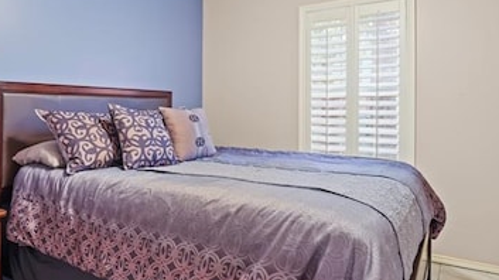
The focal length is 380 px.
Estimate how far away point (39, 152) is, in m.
2.30
